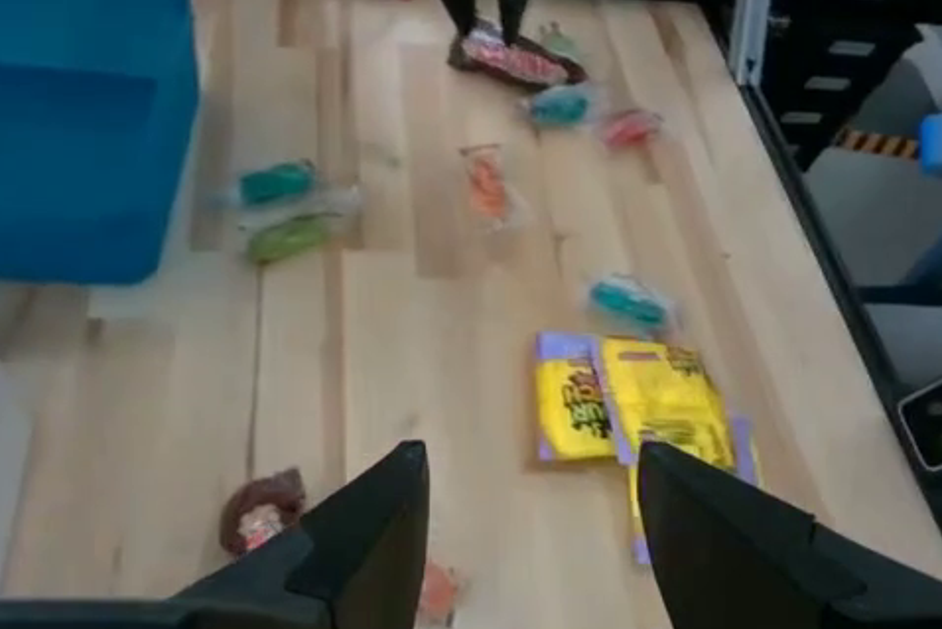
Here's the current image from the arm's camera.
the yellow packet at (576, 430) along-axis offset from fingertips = 0.20 m.
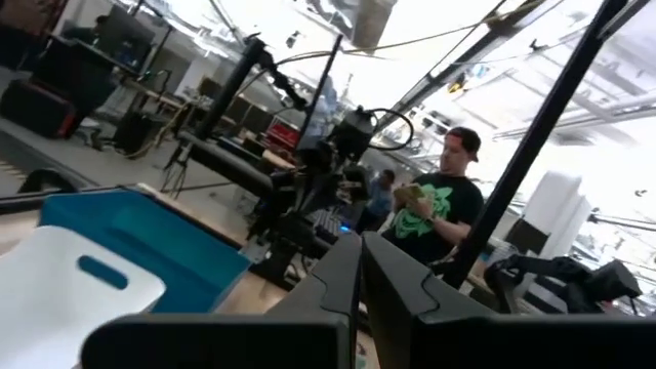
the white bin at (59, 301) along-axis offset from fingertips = 0.18 m.
